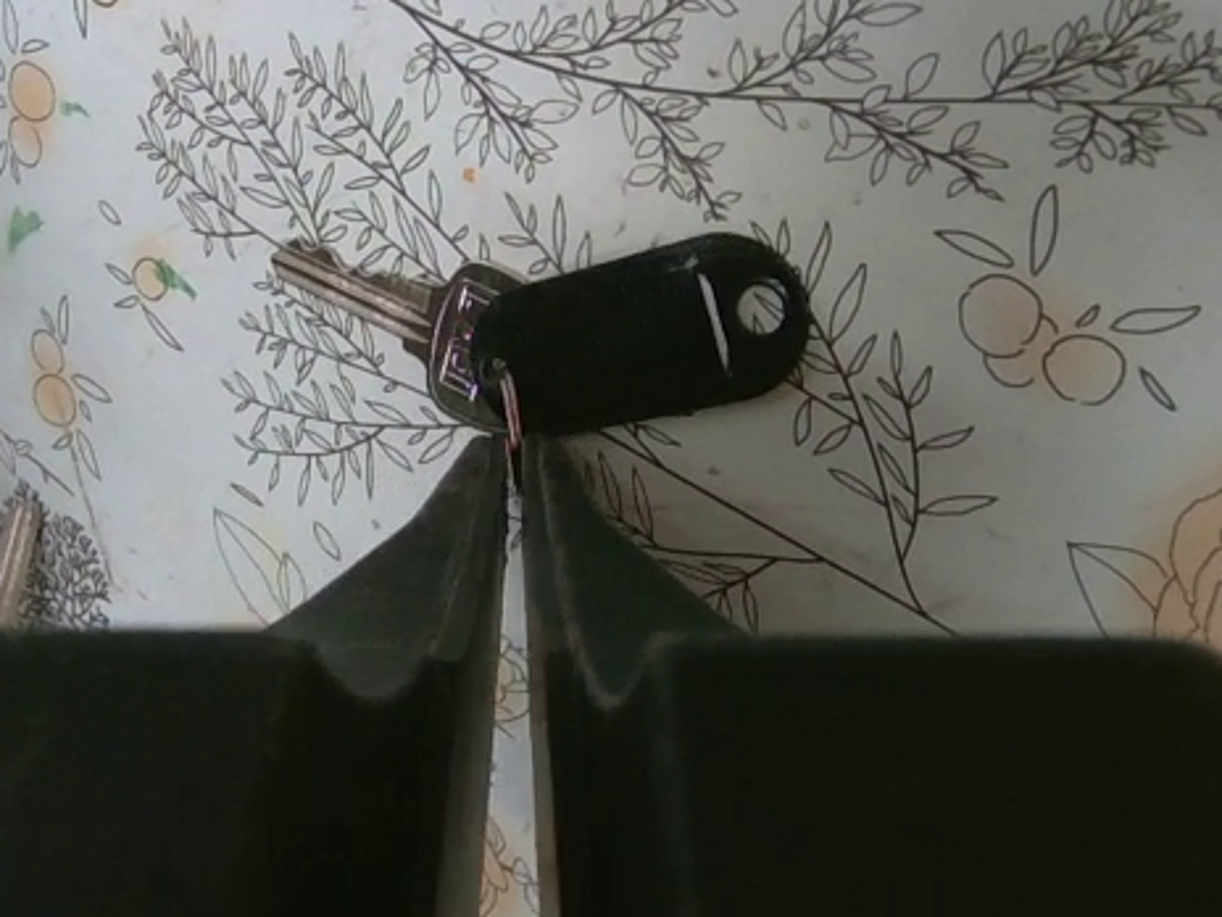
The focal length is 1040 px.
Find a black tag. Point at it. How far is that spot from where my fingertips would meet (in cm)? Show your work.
Where the fingertips would meet: pixel (512, 461), depth ≈ 14.9 cm
Black tag: pixel (683, 328), depth ≈ 13.4 cm
Forward = object depth - fingertip depth = 13.4 - 14.9 = -1.5 cm
Right of the fingertips ≈ 2.2 cm
Down from the fingertips ≈ -1.9 cm
Distance = √(forward² + right² + down²) = √((-1.5)² + 2.2² + (-1.9)²) = 3.3 cm
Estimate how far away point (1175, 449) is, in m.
0.112
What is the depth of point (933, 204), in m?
0.119
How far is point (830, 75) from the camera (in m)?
0.122
